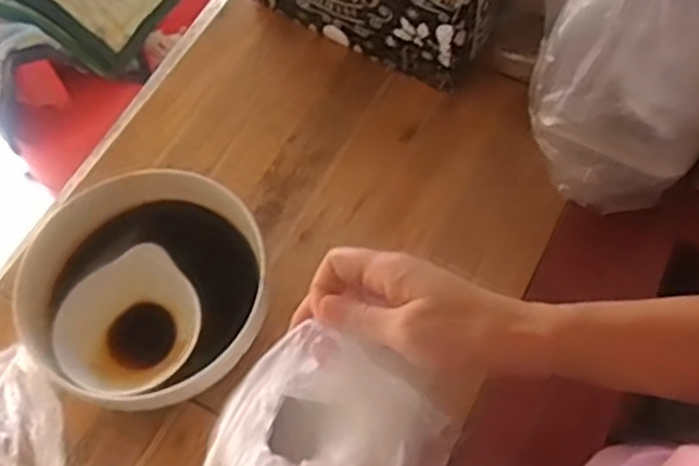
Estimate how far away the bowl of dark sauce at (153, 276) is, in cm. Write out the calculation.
Edges: (13, 290), (265, 290)
Actual span ≈ 19.6 cm
Span in the image = 265 - 13 = 252 px
Focal length ≈ 760 px
Distance = focal length * actual span / span in the image = 760 * 19.6 / 252 = 59.1 cm
